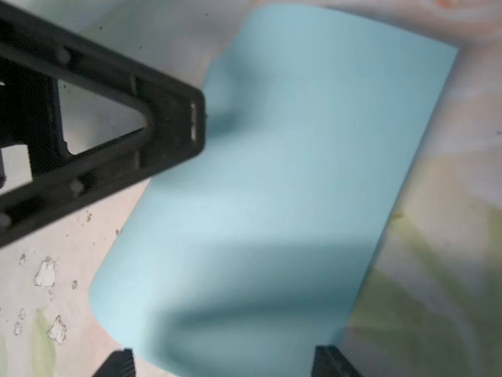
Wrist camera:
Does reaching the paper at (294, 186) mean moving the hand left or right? Right.
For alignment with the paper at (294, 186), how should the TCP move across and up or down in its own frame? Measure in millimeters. 28 mm right, then 38 mm up.
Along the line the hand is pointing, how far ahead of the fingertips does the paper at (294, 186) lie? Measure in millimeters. 38 mm.
